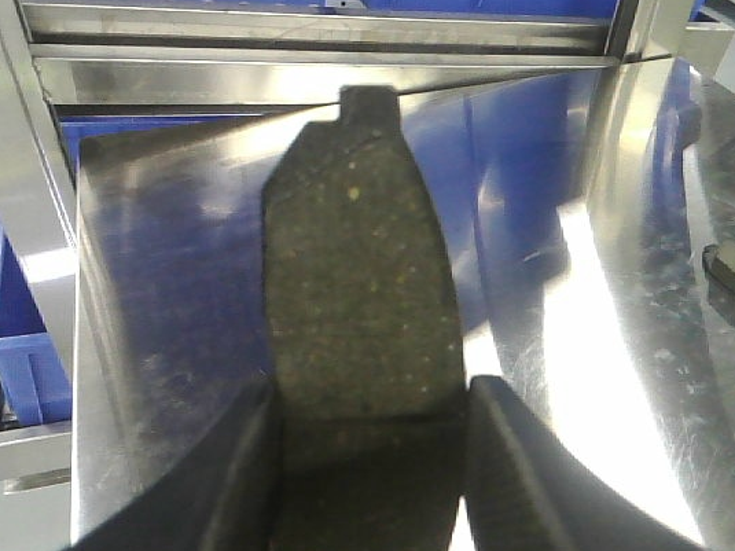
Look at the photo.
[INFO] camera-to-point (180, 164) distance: 55 centimeters
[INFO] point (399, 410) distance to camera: 11 centimeters
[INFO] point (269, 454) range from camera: 10 centimeters
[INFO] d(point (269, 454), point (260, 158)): 47 centimeters
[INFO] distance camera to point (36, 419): 86 centimeters
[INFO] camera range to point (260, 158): 56 centimeters
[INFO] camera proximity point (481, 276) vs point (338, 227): point (338, 227)
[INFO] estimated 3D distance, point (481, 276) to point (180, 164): 26 centimeters
